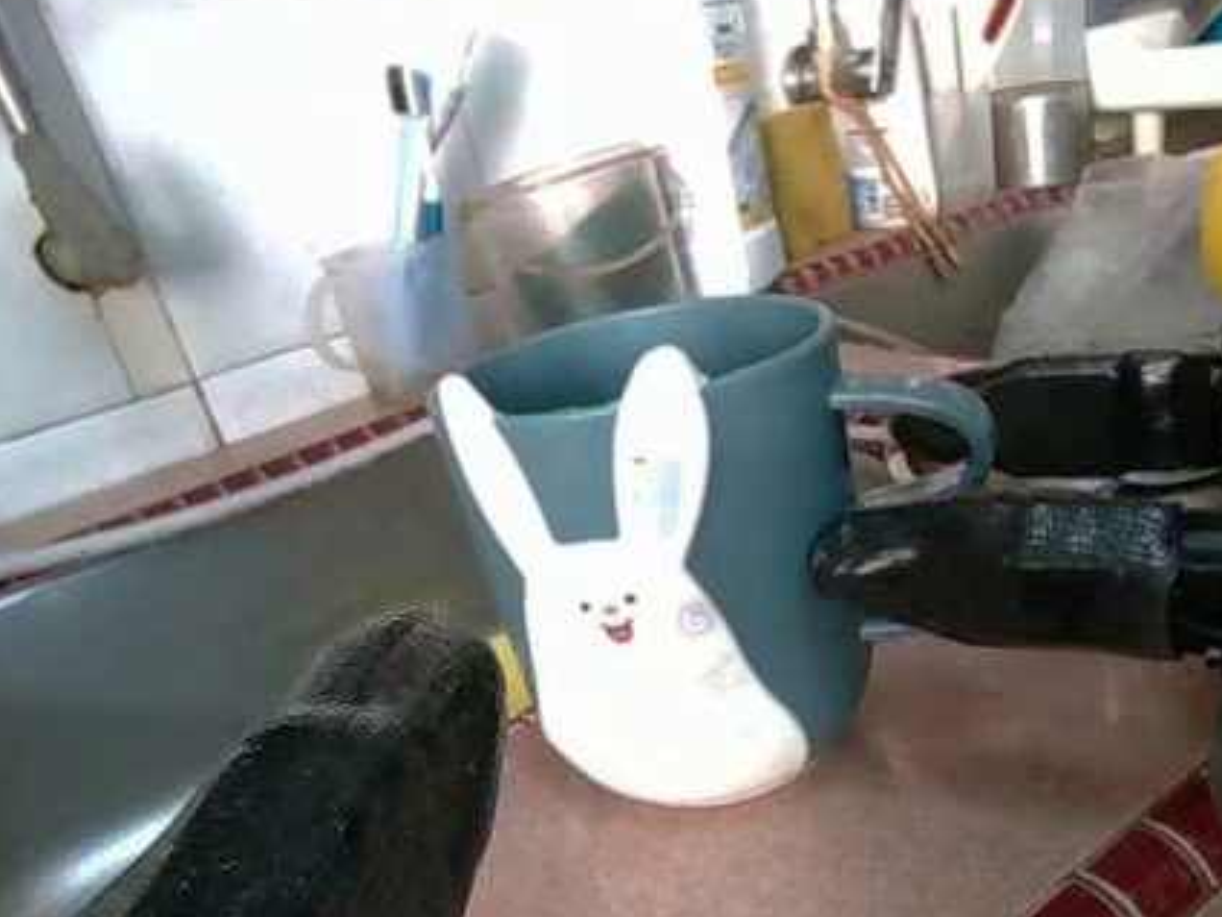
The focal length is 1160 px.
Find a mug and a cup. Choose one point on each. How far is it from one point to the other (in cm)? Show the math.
Mug: pixel (647, 457), depth ≈ 20.6 cm
Cup: pixel (399, 295), depth ≈ 60.6 cm
Gap in the image plane ≈ 21.8 cm
Depth gap = 60.6 - 20.6 = 40.0 cm
Total distance = √(gap in the image plane² + depth gap²) = √(21.8² + 40.0²) = 45.6 cm
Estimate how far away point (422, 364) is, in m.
0.625
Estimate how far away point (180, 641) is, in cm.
55.2
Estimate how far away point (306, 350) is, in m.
0.641
